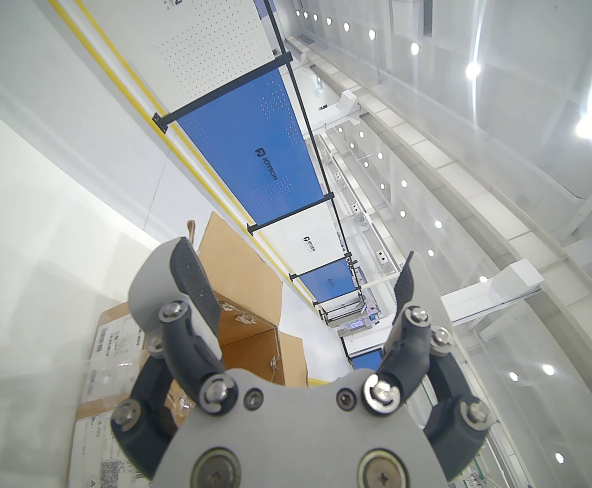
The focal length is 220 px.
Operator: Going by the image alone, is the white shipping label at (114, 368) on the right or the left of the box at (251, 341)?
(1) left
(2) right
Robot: (1)
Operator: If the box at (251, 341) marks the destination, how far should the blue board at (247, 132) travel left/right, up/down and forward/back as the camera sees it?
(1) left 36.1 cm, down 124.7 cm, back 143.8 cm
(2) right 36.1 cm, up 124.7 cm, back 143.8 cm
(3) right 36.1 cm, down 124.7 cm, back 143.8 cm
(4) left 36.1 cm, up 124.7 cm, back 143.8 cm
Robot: (3)
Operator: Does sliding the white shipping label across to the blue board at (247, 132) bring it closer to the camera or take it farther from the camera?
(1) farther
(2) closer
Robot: (1)
